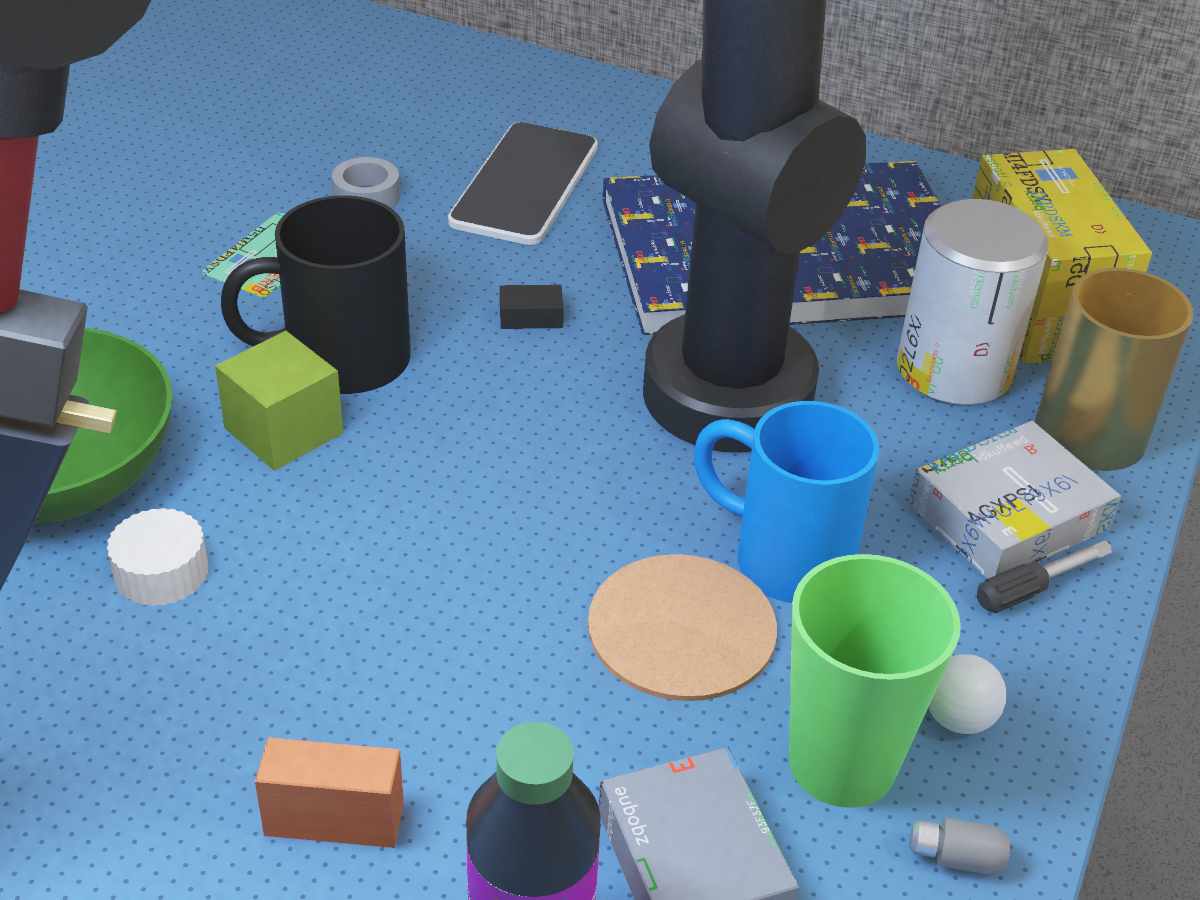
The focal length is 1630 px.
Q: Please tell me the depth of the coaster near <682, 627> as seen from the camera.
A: 0.87 metres
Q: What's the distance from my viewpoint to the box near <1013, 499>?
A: 0.92 metres
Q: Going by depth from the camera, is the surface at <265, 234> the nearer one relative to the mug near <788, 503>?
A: no
